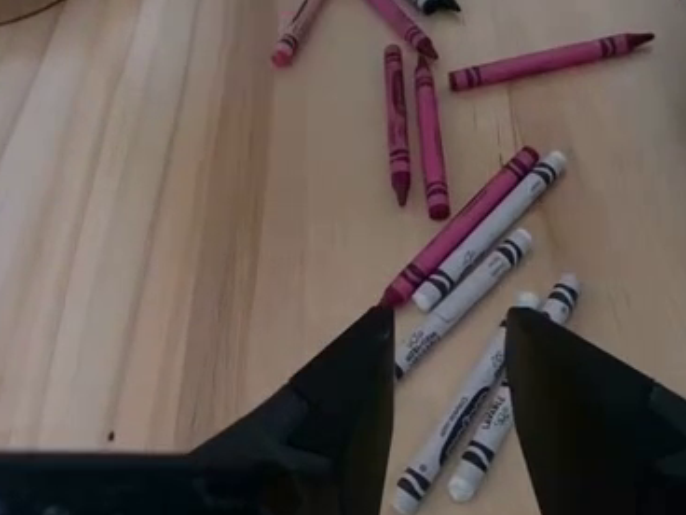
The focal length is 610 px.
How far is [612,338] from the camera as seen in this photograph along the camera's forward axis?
19.4 centimetres

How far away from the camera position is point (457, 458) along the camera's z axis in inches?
7.39

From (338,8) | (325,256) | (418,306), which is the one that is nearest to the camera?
(418,306)

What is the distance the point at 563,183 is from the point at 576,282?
47 mm

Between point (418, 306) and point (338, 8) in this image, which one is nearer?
point (418, 306)

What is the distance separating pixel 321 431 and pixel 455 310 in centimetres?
15.1

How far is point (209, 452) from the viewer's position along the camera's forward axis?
0.193 feet

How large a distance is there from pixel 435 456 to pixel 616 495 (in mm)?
125

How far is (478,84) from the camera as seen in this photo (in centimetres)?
26.4

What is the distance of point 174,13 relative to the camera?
35.6cm

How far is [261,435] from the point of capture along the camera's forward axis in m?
0.06

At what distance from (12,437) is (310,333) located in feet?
0.38

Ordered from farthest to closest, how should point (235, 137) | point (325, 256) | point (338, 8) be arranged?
point (338, 8) > point (235, 137) > point (325, 256)

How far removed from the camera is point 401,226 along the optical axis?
0.24 meters

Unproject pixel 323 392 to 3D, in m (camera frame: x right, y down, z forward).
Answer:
(-0.002, 0.016, 0.073)

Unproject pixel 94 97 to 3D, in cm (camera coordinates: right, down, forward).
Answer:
(-13.2, -8.5, 33.1)

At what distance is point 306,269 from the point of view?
0.786 ft

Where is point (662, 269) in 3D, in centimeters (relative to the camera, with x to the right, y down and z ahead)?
(11.2, 0.4, 20.1)

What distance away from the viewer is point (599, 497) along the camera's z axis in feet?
0.22

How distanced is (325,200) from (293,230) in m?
0.02

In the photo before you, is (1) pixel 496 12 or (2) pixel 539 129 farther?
(1) pixel 496 12

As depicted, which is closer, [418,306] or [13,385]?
[418,306]

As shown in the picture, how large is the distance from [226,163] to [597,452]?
238 millimetres
